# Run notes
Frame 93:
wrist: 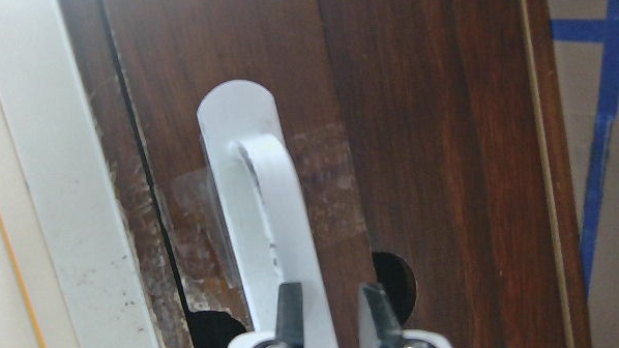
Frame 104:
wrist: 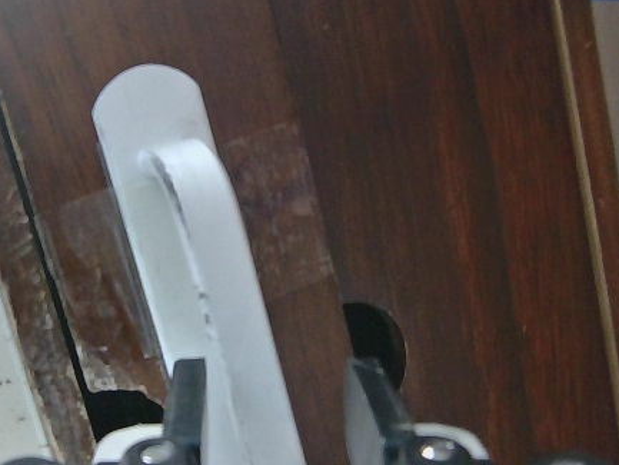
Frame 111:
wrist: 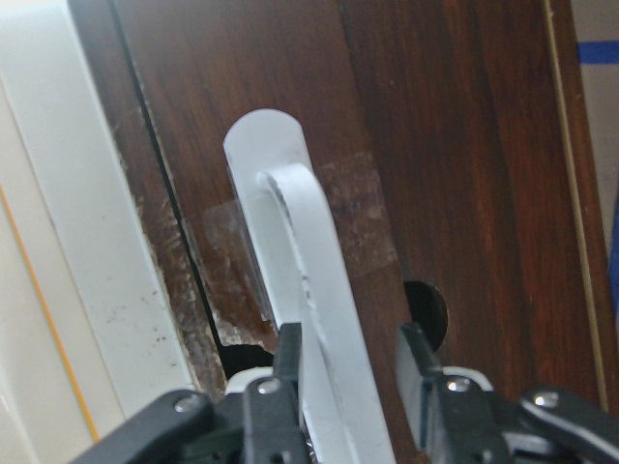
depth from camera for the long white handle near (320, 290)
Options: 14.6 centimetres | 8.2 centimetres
14.6 centimetres
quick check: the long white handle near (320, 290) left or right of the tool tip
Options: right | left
left
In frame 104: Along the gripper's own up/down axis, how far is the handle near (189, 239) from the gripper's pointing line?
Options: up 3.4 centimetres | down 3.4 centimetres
up 3.4 centimetres
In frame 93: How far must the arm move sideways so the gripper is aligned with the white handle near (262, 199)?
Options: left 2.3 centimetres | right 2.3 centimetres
left 2.3 centimetres
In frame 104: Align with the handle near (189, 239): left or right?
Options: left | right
left
